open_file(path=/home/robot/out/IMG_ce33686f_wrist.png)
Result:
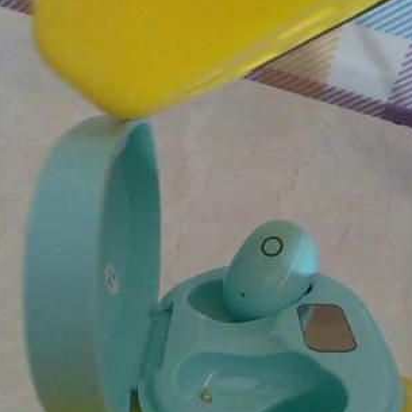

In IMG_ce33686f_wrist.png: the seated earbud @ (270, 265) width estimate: 1.4 centimeters
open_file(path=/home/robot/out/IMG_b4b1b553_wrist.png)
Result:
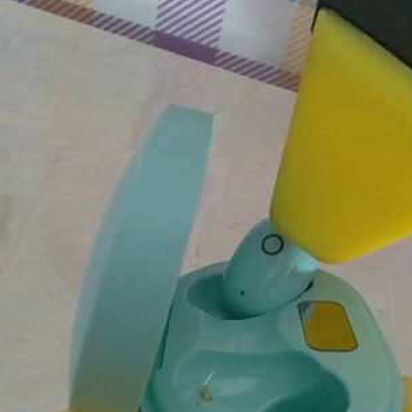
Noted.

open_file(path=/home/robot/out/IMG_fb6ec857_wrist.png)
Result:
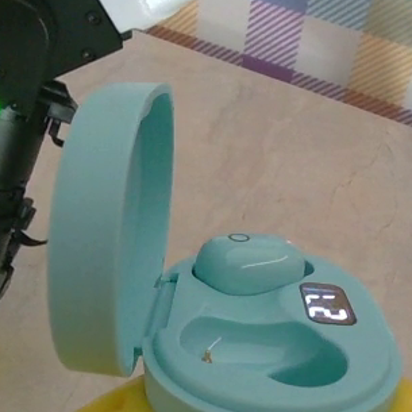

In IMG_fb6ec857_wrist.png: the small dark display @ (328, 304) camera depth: 9.1 centimeters
